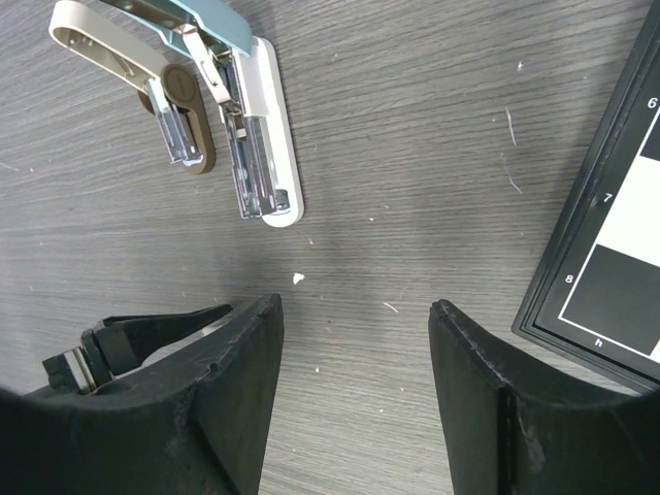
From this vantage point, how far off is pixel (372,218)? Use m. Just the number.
0.242

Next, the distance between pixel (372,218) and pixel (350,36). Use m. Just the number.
0.092

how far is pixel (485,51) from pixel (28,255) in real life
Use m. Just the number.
0.484

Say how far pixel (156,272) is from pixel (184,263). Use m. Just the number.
0.038

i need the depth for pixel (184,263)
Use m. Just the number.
0.341

